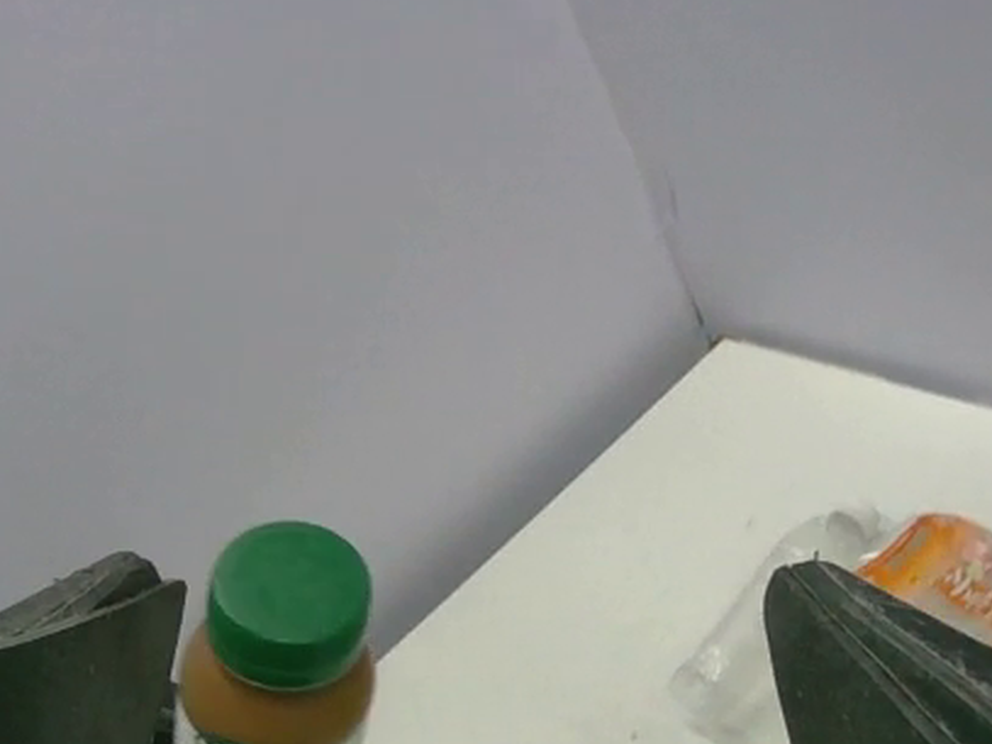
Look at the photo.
the green cap - width (metres)	0.038
depth to the green cap (metres)	0.258
